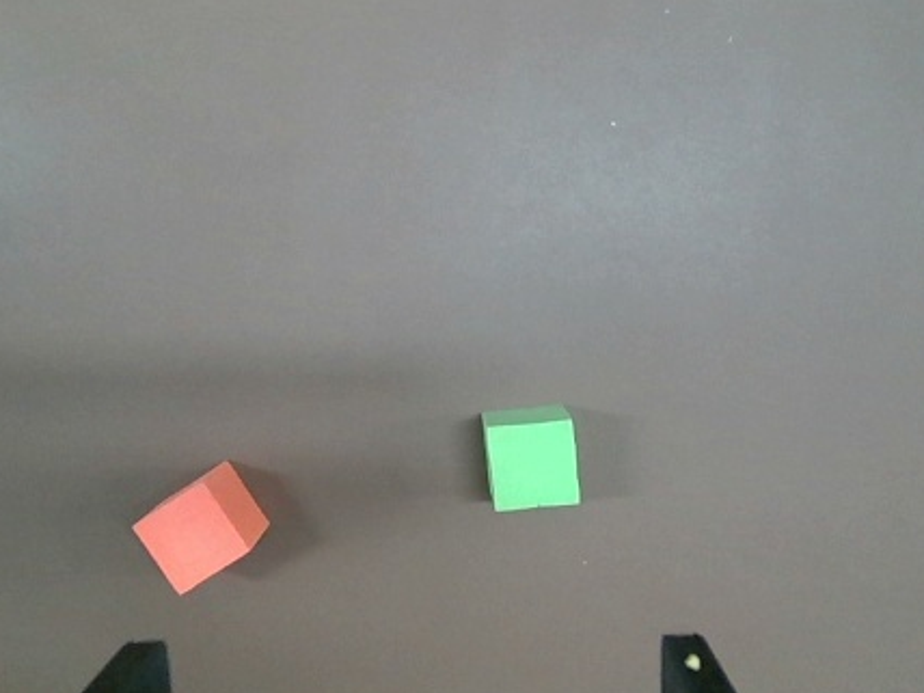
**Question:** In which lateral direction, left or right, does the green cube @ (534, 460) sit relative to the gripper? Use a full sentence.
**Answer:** Relative to the end effector, the green cube @ (534, 460) falls on the right.

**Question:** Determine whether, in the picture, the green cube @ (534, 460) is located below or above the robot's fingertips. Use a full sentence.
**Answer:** The green cube @ (534, 460) appears above the robot's fingertips in the picture.

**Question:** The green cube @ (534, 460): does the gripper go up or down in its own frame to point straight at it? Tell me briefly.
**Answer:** Move the gripper down.

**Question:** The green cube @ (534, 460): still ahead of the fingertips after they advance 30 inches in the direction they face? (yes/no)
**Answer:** no

